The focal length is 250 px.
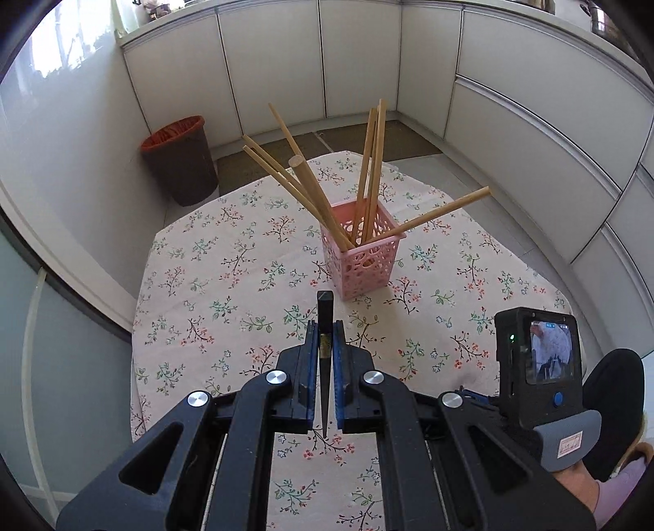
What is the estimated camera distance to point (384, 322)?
30.7 centimetres

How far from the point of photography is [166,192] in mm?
917

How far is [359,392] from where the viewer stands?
0.075 meters

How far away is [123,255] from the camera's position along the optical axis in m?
0.513

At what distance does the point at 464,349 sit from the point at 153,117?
1263 millimetres

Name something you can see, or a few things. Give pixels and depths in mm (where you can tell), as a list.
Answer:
- black chopstick (325, 319): 119 mm
- pink perforated basket (364, 262): 269 mm
- red liner (178, 130)
- small label (570, 443)

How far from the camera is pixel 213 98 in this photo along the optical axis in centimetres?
80.4

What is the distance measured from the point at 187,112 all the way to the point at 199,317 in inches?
37.88

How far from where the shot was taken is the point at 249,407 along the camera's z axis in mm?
63

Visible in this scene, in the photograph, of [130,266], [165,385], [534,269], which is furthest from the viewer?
[534,269]

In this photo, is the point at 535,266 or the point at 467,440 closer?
the point at 467,440

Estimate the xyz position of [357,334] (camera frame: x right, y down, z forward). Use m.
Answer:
(0.036, 0.083, 0.300)

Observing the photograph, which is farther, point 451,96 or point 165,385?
point 451,96

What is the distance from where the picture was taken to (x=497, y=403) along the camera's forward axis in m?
0.114

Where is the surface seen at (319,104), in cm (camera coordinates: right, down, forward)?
(-3.7, -76.8, 101.6)

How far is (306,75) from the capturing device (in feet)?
2.849

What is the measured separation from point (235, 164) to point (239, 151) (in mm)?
114

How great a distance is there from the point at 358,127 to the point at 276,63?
0.554 m
